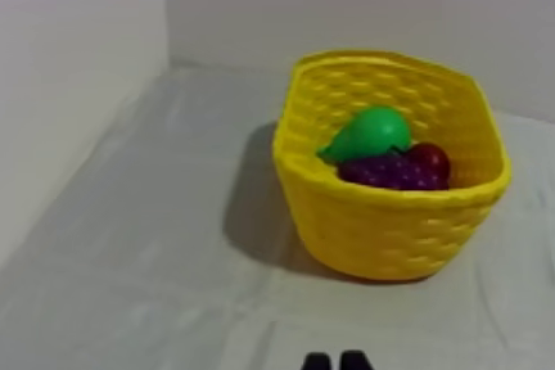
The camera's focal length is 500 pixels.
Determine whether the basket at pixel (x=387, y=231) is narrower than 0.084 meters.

No

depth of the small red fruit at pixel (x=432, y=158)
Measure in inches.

I'd say 18.6 inches.

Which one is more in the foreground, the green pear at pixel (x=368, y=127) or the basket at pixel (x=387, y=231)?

That would be the basket.

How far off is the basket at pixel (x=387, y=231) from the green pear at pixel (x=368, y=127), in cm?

It comes to 16.6 centimeters.

